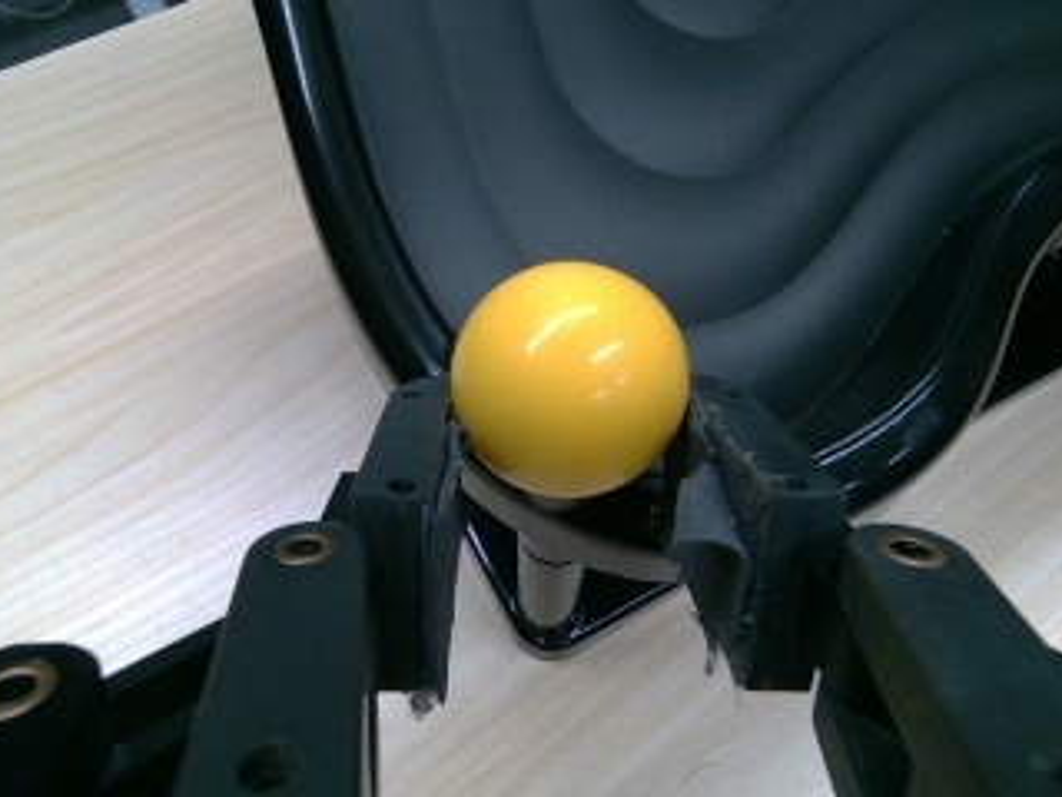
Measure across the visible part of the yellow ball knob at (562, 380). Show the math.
Physical span ~ 3.0 cm
Edge pixels: (453, 380), (688, 380)
Apparent span = 688 - 453 = 235 px
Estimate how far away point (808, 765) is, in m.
0.188
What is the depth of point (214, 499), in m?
0.234
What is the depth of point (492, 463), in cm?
9.3
